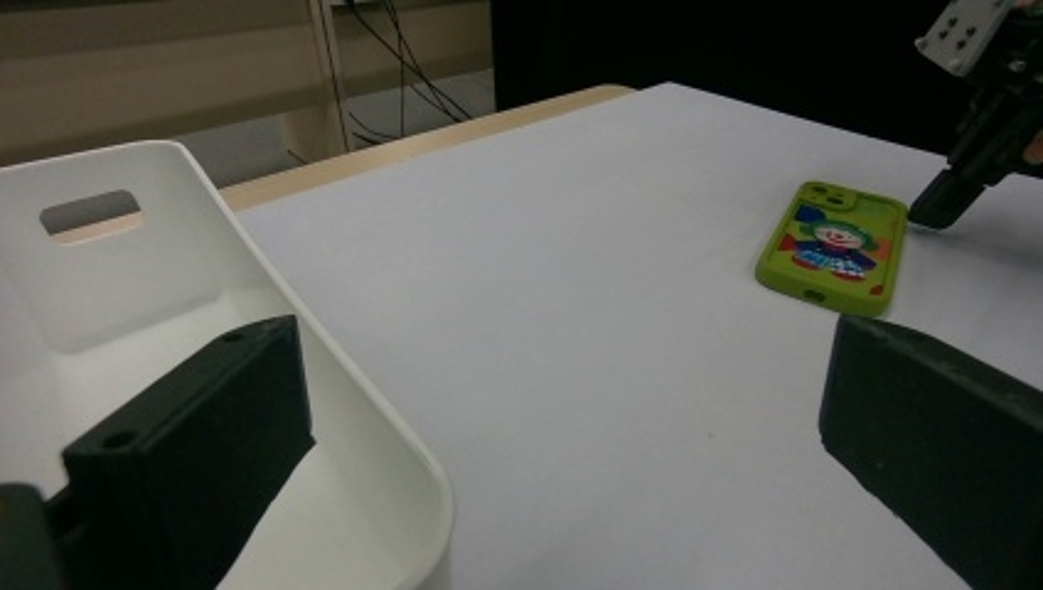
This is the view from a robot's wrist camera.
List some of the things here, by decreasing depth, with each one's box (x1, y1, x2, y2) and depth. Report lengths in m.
- green phone case: [755, 182, 908, 317]; 0.353 m
- white plastic bin: [0, 143, 453, 590]; 0.282 m

